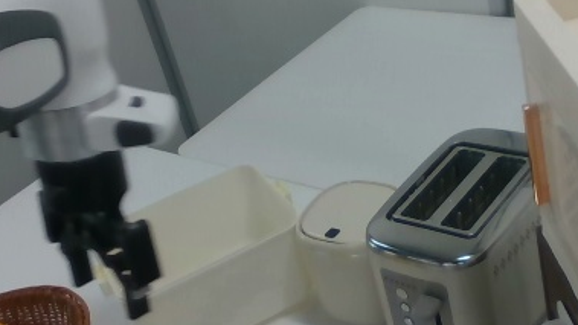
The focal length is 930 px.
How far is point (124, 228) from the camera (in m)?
0.804
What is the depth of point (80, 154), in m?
0.777
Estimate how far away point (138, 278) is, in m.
0.815
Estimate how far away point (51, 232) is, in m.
0.900
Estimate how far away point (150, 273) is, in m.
0.827
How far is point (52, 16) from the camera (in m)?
0.714
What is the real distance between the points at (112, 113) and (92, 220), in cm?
11.5
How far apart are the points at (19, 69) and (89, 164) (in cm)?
13.5
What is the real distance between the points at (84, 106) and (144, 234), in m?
0.126
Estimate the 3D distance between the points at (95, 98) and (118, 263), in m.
0.157
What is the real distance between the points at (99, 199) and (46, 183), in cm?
4.7
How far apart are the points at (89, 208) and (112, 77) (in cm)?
11.6
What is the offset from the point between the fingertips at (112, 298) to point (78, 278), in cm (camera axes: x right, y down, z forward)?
-3.8, -1.7, 1.9
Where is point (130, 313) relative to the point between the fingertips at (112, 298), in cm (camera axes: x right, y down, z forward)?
2.6, 0.9, -4.0
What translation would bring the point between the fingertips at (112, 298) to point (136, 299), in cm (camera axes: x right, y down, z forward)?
3.4, -0.5, -5.1
